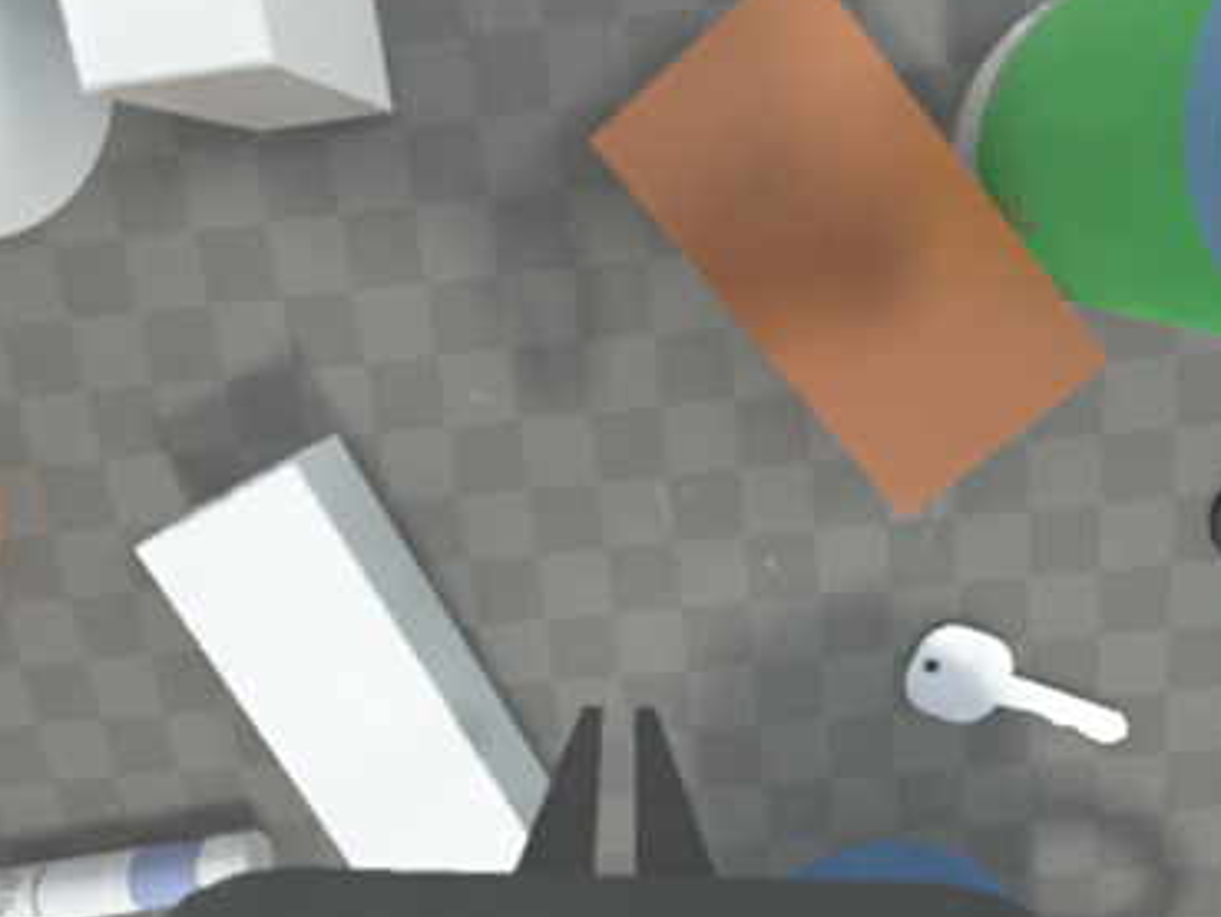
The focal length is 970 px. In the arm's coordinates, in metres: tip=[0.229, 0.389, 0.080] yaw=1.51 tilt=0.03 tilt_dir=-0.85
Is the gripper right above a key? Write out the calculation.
Key: at (991, 680)
Where the gripper would land: (628, 583)
Gap right in the picture ≈ 0.085 m
Gap up in the picture ≈ -0.020 m
Picture right, in the arm's axes = (cos(yaw), sin(yaw)) = (cos(1.51), sin(1.51)) = (0.061, 0.998)
Picture up, in the arm's axes = (-sin(yaw), cos(yaw)) = (-0.998, 0.061)
Move = gap right × picture right + gap up × picture up = 0.085 × (0.061, 0.998) + (-0.020) × (-0.998, 0.061) = (0.025, 0.084) m
Goal = tip + move = (0.229, 0.389) + (0.025, 0.084) = (0.254, 0.473) m
Distance to move = √(0.025² + 0.084²) = 0.088 m
Lined up (within 0.02 m)? 0.088 ≥ 0.02, so no
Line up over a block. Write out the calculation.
Block: at (352, 667)
Where the gripper would land: (628, 583)
Gap right in the picture ≈ -0.058 m
Gap up in the picture ≈ -0.010 m
Picture right, in the arm's axes = (cos(yaw), sin(yaw)) = (cos(1.51), sin(1.51)) = (0.061, 0.998)
Picture up, in the arm's axes = (-sin(yaw), cos(yaw)) = (-0.998, 0.061)
Move = gap right × picture right + gap up × picture up = -0.058 × (0.061, 0.998) + (-0.010) × (-0.998, 0.061) = (0.006, -0.058) m
Goal = tip + move = (0.229, 0.389) + (0.006, -0.058) = (0.235, 0.331) m
Distance to move = √(0.006² + (-0.058)²) = 0.058 m
Already lined up (within 0.02 m)? 0.058 ≥ 0.02, so no
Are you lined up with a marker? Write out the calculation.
Marker: at (28, 895)
Where the gripper would land: (628, 583)
Gap right in the picture ≈ -0.145 m
Gap up in the picture ≈ -0.081 m
Picture right, in the arm's axes = (cos(yaw), sin(yaw)) = (cos(1.51), sin(1.51)) = (0.061, 0.998)
Picture up, in the arm's axes = (-sin(yaw), cos(yaw)) = (-0.998, 0.061)
Move = gap right × picture right + gap up × picture up = -0.145 × (0.061, 0.998) + (-0.081) × (-0.998, 0.061) = (0.072, -0.150) m
Goal = tip + move = (0.229, 0.389) + (0.072, -0.150) = (0.301, 0.239) m
Distance to move = √(0.072² + (-0.150)²) = 0.166 m
Lined up (within 0.02 m)? 0.166 ≥ 0.02, so no
